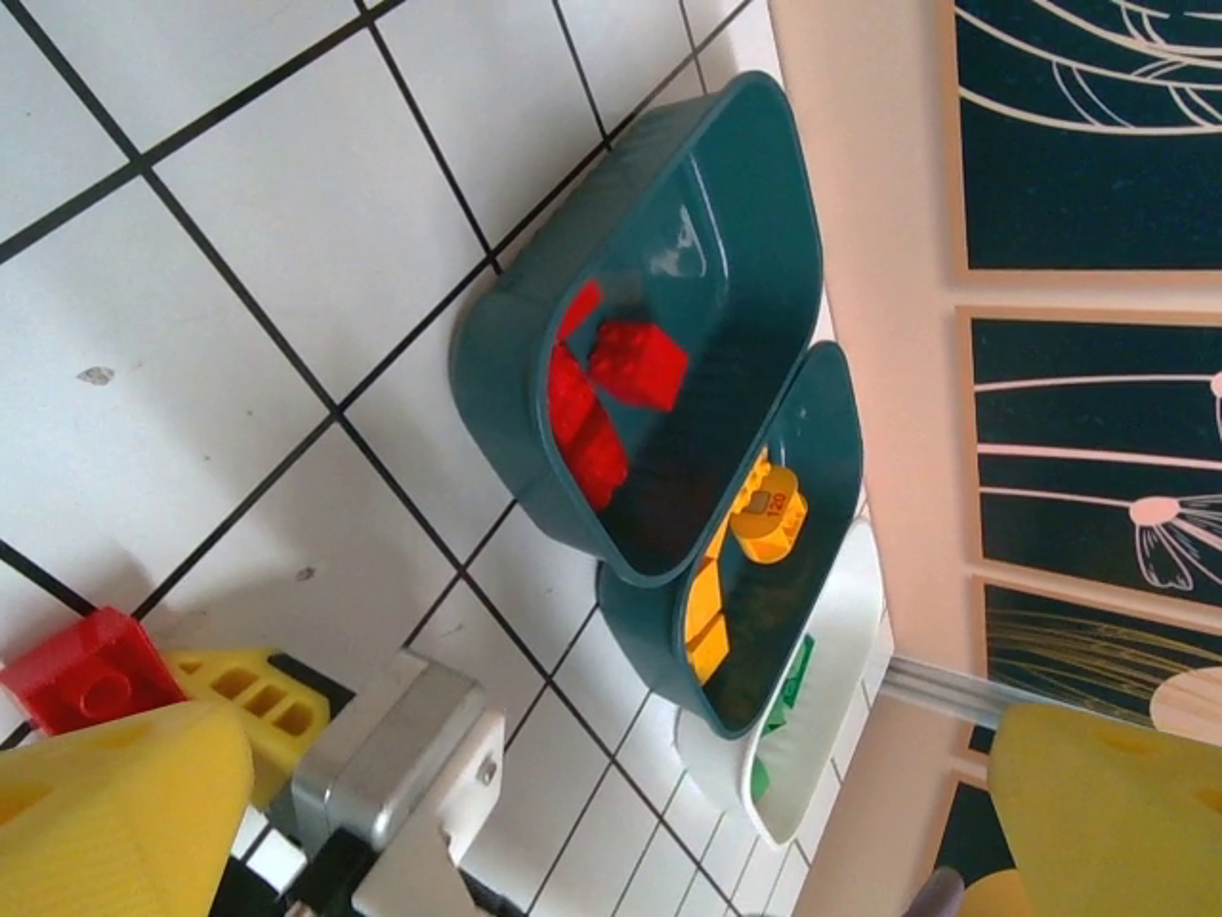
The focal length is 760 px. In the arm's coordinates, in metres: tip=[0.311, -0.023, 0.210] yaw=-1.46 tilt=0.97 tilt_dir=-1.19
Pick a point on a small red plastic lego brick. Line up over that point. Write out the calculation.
Small red plastic lego brick: at (638, 363)
Going straight down, the gripper lands at: (28, 489)
Error right in the image ≈ 0.244 m
Error up in the image ≈ 0.015 m
Image right, in the arm's axes = (cos(yaw), sin(yaw)) = (cos(-1.46), sin(-1.46)) = (0.111, -0.994)
Image up, in the arm's axes = (-sin(yaw), cos(yaw)) = (0.994, 0.111)
Move = error right × image right + error up × image up = 0.244 × (0.111, -0.994) + 0.015 × (0.994, 0.111) = (0.042, -0.241) m
Goal = tip + move = (0.311, -0.023) + (0.042, -0.241) = (0.353, -0.264) m
Distance to move = √(0.042² + (-0.241)²) = 0.245 m
Lined up already (within 0.02 m)? 0.245 ≥ 0.02, so no
